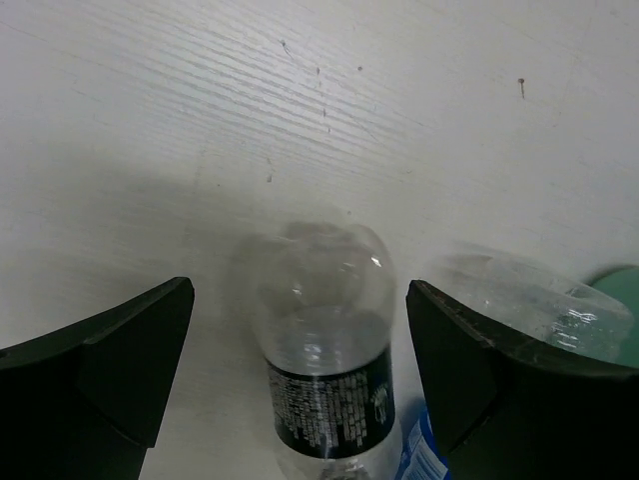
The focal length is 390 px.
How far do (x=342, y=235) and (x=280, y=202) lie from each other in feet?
0.117

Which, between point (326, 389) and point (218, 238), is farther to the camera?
point (218, 238)

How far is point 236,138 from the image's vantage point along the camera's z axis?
6.94 inches

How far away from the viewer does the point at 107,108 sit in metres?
0.163

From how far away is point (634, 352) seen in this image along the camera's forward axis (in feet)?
0.647

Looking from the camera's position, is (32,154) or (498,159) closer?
(32,154)

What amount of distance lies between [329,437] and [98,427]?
0.096m

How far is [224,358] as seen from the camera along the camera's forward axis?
199 mm

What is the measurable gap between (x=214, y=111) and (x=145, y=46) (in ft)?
0.121

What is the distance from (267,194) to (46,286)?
0.352 feet

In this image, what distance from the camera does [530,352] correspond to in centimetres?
7.9

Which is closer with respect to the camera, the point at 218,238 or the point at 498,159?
the point at 218,238

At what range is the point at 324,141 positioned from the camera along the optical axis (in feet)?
0.606

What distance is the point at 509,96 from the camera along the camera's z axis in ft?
0.650

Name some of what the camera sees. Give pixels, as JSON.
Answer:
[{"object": "dark-labelled bottle", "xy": [324, 351]}, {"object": "blue-labelled bottle", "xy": [423, 456]}]

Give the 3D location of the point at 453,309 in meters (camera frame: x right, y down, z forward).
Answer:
(0.040, 0.018, 0.110)

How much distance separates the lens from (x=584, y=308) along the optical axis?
231 mm

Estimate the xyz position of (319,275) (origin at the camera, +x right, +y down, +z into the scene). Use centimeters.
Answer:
(0.4, 1.6, 19.9)
